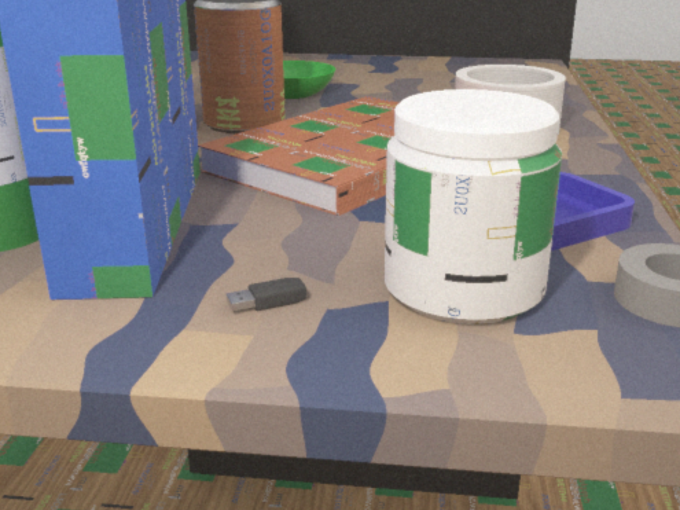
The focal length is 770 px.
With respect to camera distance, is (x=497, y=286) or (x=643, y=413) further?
(x=497, y=286)

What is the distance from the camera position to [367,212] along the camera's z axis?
0.507 m

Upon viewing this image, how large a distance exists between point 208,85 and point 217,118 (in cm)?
2.9

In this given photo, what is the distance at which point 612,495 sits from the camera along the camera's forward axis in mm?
1299

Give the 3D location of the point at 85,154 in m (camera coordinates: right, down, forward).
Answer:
(-0.121, -0.048, 0.367)

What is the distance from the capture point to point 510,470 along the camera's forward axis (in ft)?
1.045

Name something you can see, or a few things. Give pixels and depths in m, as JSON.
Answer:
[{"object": "can", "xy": [239, 61], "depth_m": 0.645}, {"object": "USB stick", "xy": [268, 294], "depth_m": 0.385}, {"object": "jar", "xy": [470, 204], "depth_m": 0.342}]

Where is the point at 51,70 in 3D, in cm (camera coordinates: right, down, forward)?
(-13.0, -8.3, 35.0)

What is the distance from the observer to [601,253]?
0.447 meters

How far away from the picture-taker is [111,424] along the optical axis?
335 millimetres

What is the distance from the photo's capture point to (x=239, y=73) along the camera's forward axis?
65.0 centimetres

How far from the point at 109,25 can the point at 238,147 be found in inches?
9.04

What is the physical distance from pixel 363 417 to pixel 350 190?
0.713 feet

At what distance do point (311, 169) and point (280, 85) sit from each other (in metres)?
0.184

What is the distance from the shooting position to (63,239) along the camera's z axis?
385mm

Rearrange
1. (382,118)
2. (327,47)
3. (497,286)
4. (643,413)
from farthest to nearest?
(327,47) > (382,118) > (497,286) > (643,413)

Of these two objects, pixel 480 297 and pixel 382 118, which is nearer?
pixel 480 297

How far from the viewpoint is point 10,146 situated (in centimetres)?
43.7
